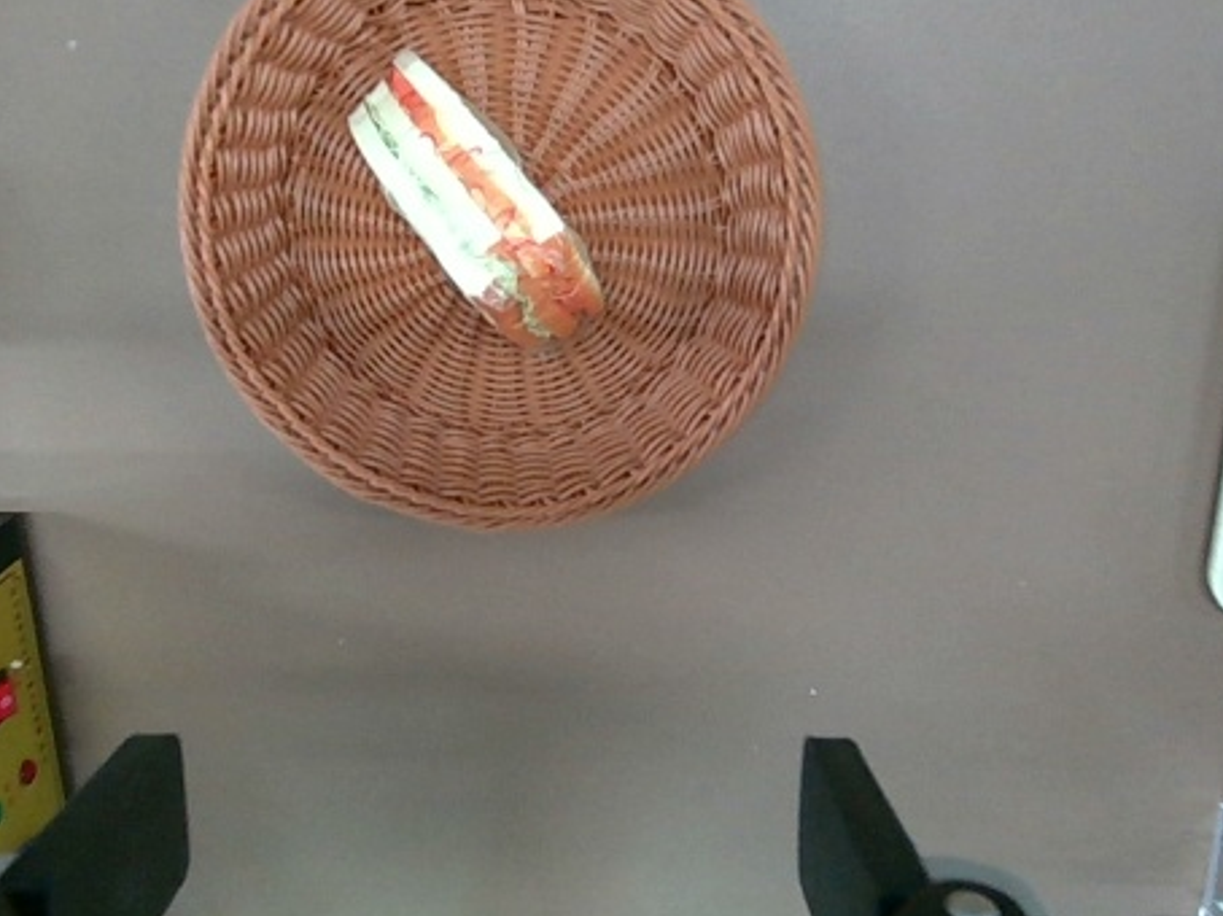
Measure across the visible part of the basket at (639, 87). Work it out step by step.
True size ≈ 29.1 cm
Edge pixels: (181, 206), (820, 206)
Apparent size = 820 - 181 = 639 px
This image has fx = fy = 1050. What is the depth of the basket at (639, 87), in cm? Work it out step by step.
Depth = focal length × true size / apparent size = 1050 × 29.1 / 639 = 47.8 cm
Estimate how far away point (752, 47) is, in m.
0.456
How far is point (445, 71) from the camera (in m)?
0.498
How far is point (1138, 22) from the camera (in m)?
0.500
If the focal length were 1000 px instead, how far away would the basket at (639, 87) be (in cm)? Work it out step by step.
Depth = focal length × true size / apparent size = 1000 × 29.1 / 639 = 45.5 cm
